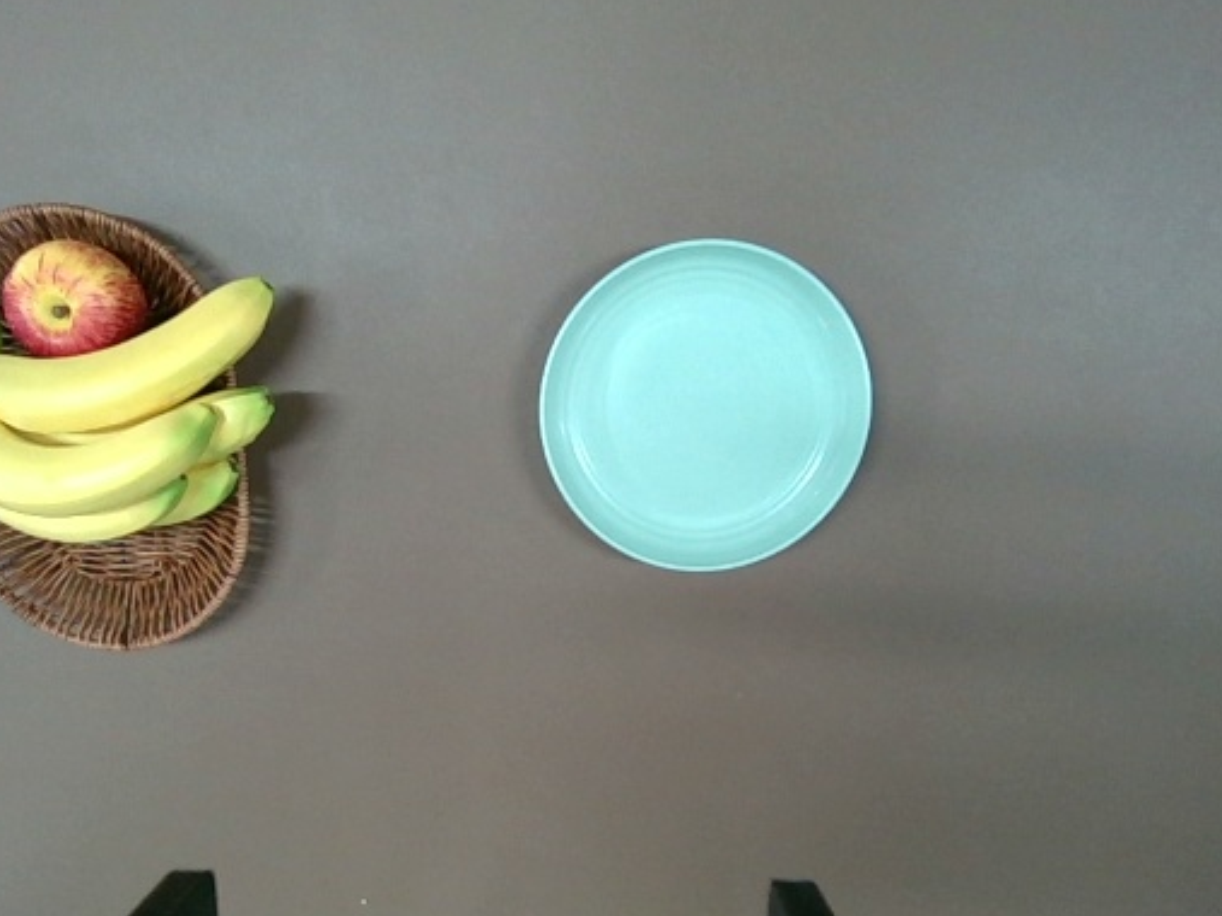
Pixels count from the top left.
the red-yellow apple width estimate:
75 mm.
